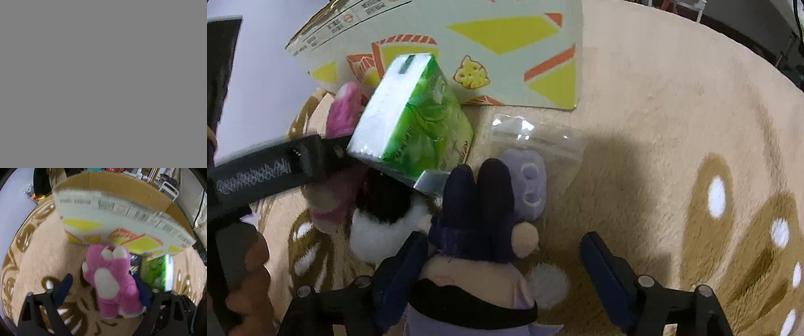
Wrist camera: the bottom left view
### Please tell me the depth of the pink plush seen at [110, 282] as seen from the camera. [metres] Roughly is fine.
0.09 metres.

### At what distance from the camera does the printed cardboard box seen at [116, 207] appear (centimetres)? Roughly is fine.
7 centimetres.

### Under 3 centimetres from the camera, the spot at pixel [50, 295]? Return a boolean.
False

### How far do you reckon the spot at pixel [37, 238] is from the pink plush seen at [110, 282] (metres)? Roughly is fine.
0.20 metres.

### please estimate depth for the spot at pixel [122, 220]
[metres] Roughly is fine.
0.08 metres.

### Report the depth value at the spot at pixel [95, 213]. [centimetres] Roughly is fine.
8 centimetres.

